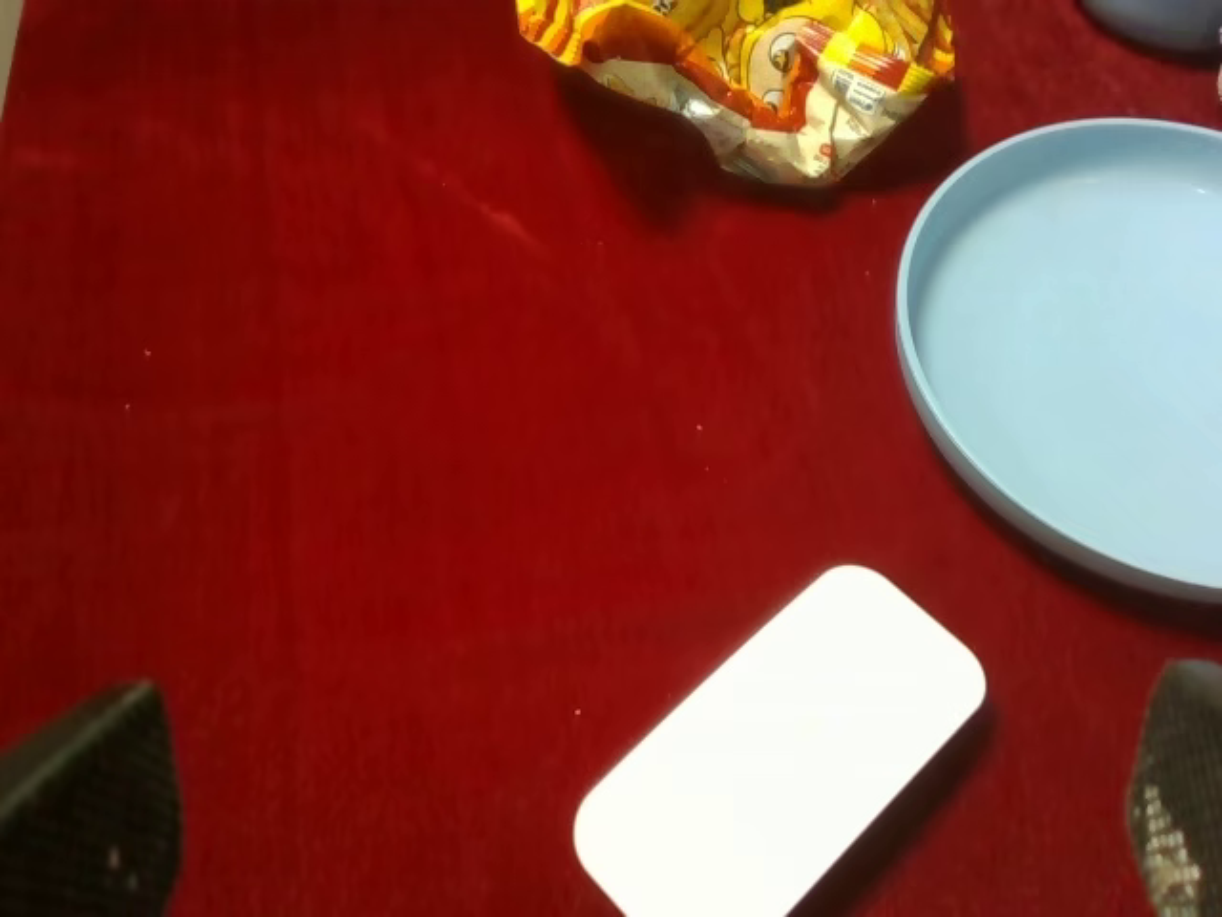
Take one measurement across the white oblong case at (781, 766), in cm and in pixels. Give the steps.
Physical size ≈ 6.2 cm
Edge pixels: (701, 682), (855, 844)
Size in pixels = √((855 − 701)² + (844 − 682)²) = 224 px
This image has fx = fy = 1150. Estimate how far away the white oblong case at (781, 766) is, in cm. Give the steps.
Distance from the camera = focal length × physical size ÷ size in pixels = 1150 × 6.2 ÷ 224 = 31.8 cm
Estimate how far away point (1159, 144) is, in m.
0.484
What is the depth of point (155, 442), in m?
0.415
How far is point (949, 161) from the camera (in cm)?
51.0
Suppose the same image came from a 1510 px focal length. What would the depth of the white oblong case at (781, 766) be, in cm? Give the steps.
Distance from the camera = focal length × physical size ÷ size in pixels = 1510 × 6.2 ÷ 224 = 41.8 cm
